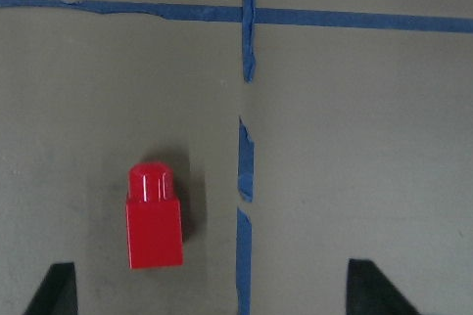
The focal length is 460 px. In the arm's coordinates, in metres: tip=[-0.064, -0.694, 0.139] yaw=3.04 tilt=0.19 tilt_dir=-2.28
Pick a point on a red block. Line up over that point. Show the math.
Red block: pixel (152, 203)
Spot straight below the gripper: (178, 218)
Error right in the image ≈ -0.015 m
Error up in the image ≈ 0.009 m
Image right, in the arm's axes = (cos(yaw), sin(yaw)) = (cos(3.04), sin(3.04)) = (-0.995, 0.101)
Image up, in the arm's axes = (-sin(yaw), cos(yaw)) = (-0.101, -0.995)
Move = error right × image right + error up × image up = -0.015 × (-0.995, 0.101) + 0.009 × (-0.101, -0.995) = (0.014, -0.010) m
New position = tip + move = (-0.064, -0.694) + (0.014, -0.010) = (-0.050, -0.704) m
Distance to move = √(0.014² + (-0.010)²) = 0.017 m
Already lined up (within 0.02 m)? 0.017 < 0.02, so yes
